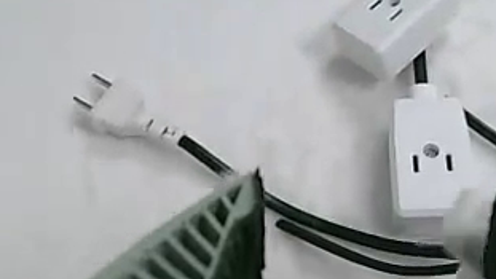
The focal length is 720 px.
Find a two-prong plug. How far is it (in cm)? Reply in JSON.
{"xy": [117, 115], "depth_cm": 26.6}
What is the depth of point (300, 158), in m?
0.256
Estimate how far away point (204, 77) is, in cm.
27.1
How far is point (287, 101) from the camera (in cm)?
26.5
